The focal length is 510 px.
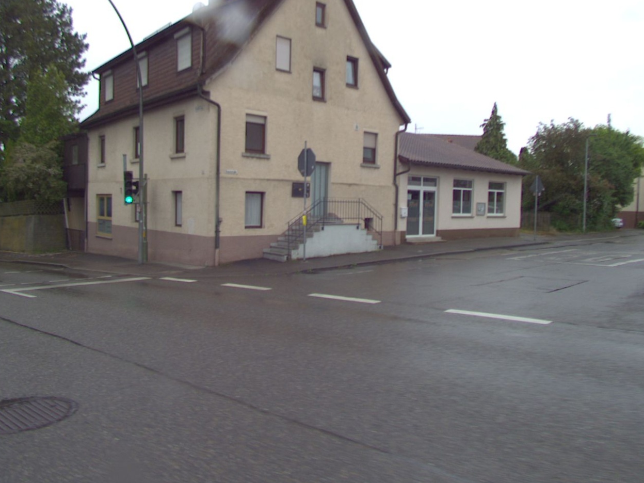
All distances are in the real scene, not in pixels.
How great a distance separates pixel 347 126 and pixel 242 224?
5934mm

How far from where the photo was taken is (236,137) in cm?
1638

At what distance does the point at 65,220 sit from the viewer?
2743 cm

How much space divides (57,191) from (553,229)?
28.0 m

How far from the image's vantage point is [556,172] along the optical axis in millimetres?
33922

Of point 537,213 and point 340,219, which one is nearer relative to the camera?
point 340,219

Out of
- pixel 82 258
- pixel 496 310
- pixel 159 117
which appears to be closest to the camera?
pixel 496 310

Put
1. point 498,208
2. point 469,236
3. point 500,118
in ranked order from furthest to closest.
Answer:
point 500,118 > point 498,208 > point 469,236

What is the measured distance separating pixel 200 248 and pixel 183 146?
3404 millimetres

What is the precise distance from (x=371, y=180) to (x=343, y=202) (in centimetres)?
181

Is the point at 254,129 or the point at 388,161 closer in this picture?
the point at 254,129

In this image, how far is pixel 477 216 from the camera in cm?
2594

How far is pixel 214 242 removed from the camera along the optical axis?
16.1 m

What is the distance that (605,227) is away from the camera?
36.6m

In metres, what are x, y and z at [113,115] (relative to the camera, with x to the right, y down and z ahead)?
(-8.79, -5.15, 21.00)

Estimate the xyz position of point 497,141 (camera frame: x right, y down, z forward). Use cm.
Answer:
(1715, -958, 5132)

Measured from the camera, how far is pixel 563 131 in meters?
38.8

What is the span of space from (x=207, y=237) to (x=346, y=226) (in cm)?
508

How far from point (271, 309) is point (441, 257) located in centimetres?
679

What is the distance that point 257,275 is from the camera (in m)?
14.9

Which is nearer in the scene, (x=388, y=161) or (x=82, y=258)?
(x=388, y=161)

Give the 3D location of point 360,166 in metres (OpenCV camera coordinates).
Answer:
(1.50, -2.87, 20.28)

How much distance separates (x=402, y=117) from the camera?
21.6 m
